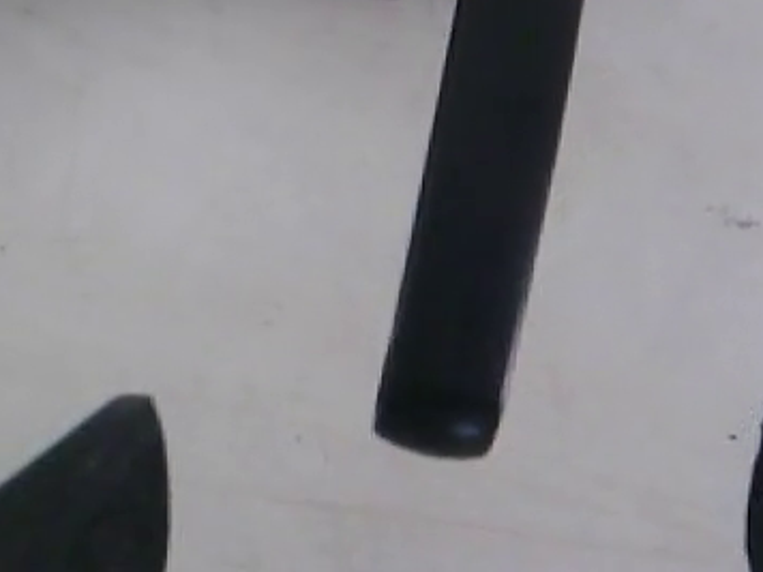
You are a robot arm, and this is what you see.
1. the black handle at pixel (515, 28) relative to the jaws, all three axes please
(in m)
right 0.01, then up 0.04, then forward 0.06
